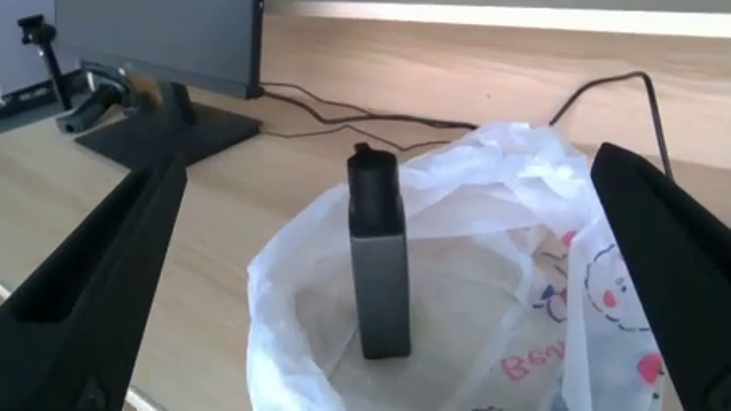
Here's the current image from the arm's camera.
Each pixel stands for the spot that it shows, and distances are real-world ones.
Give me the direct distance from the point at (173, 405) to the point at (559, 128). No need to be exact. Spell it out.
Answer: fifty-one centimetres
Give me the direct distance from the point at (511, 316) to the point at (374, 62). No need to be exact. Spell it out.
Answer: forty-six centimetres
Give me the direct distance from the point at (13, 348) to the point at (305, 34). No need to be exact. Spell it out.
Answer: seventy-seven centimetres
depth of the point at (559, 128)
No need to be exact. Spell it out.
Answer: sixty-four centimetres
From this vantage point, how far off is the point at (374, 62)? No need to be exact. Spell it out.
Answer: seventy-four centimetres
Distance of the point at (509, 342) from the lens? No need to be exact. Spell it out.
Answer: thirty-seven centimetres
